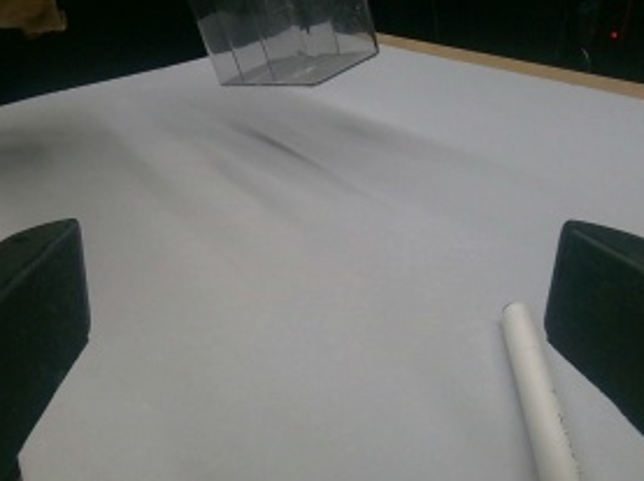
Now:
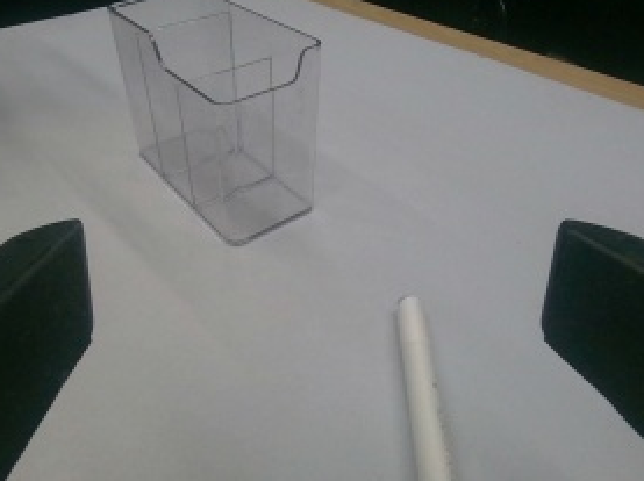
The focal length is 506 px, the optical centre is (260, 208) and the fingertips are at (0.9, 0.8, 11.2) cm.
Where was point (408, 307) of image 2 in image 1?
[514, 314]
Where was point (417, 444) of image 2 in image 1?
[538, 450]
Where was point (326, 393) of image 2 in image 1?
[429, 399]
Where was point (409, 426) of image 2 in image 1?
[526, 433]
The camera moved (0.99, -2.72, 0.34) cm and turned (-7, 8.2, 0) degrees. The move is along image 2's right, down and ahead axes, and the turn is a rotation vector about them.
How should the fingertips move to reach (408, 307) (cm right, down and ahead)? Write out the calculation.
Same point in image 1: (514, 314)
Lens distortion: small
Corrected for the turn = (514, 314) rotated by (7, -8.2, 0) degrees = (425, 246)
Shift in y = 246 - 307 = -61 px
Pixels from centre = 246 - 208 = 38 px
Depth = (focal length * move down - pixels from centre * move ahead) / shift = (506 * (-2.72) - 38 * 0.34) / (-61) = (-1376.32 - 12.92) / (-61) = -1389.24 / (-61) = 22.8 cm
Right of the camera = (x - centre x) * depth / focal length = (408 - 260) * 22.8 / 506 = 6.7 cm
Down from the camera = (y - centre y) * depth / focal length = (307 - 208) * 22.8 / 506 = 4.5 cm
Offset = (right, down, depth) - fingertips = (6.7, 4.5, 22.8) - (0.9, 0.8, 11.2) = (5.8, 3.7, 11.6) cm
Would closing now pinch that exact spot? no
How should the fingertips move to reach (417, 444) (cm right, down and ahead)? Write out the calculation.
Same point in image 1: (538, 450)
Lens distortion: small
Corrected for the turn = (538, 450) rotated by (7, -8.2, 0) degrees = (440, 366)
Shift in y = 366 - 444 = -78 px
Pixels from centre = 366 - 208 = 158 px
Depth = (focal length * move down - pixels from centre * move ahead) / shift = (506 * (-2.72) - 158 * 0.34) / (-78) = (-1376.32 - 53.72) / (-78) = -1430.04 / (-78) = 18.3 cm
Right of the camera = (x - centre x) * depth / focal length = (417 - 260) * 18.3 / 506 = 5.7 cm
Down from the camera = (y - centre y) * depth / focal length = (444 - 208) * 18.3 / 506 = 8.5 cm
Offset = (right, down, depth) - fingertips = (5.7, 8.5, 18.3) - (0.9, 0.8, 11.2) = (4.8, 7.7, 7.1) cm
Would closing now pinch that exact spot? no
